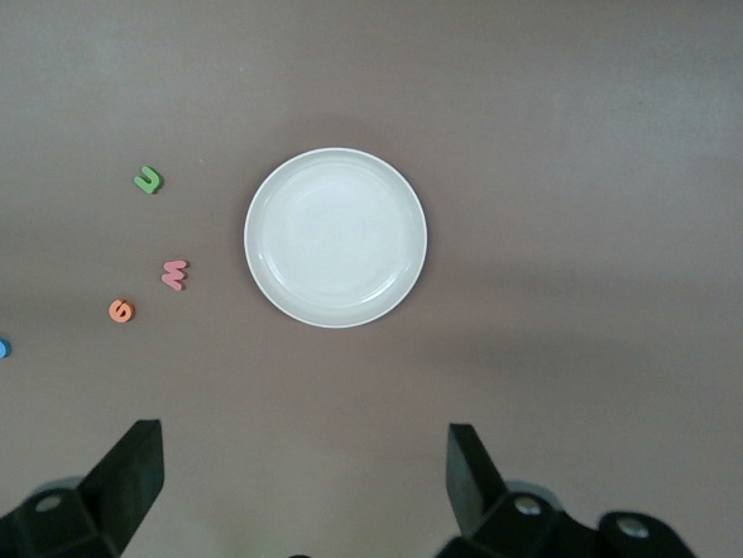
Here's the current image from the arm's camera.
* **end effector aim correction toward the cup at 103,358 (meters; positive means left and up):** Not visible
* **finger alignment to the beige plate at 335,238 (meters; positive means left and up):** -0.007, +0.035
